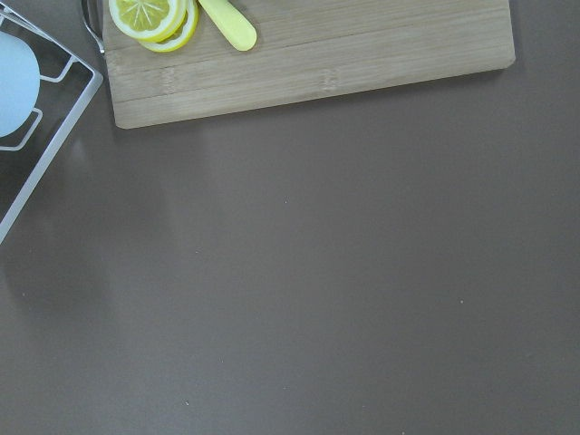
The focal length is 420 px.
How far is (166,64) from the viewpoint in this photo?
34.8 centimetres

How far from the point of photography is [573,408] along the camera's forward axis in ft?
1.15

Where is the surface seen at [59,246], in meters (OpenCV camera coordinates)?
(-0.212, 0.024, 0.387)

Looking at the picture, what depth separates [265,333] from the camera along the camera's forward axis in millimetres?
372

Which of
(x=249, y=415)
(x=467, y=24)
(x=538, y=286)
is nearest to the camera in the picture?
(x=467, y=24)

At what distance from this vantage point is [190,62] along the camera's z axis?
0.35 m

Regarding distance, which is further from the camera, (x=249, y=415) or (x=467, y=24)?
(x=249, y=415)

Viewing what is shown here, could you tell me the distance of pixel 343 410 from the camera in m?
0.37

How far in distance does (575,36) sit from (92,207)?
0.43 meters

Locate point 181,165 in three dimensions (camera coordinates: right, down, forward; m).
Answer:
(-0.095, -0.048, 0.370)

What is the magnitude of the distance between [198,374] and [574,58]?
41.0 cm

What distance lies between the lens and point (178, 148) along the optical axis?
14.52 inches

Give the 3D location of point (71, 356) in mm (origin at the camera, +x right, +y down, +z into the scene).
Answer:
(-205, 128, 394)

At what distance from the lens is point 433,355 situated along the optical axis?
1.175 ft

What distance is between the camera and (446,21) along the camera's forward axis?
323mm

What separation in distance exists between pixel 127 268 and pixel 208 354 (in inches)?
4.22

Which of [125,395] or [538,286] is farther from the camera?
[125,395]

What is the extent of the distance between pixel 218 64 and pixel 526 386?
1.213 ft

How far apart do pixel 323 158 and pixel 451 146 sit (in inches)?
4.14

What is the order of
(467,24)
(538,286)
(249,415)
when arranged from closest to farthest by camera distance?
(467,24) < (538,286) < (249,415)

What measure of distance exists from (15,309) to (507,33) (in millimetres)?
487

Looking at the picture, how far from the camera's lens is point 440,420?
361 millimetres
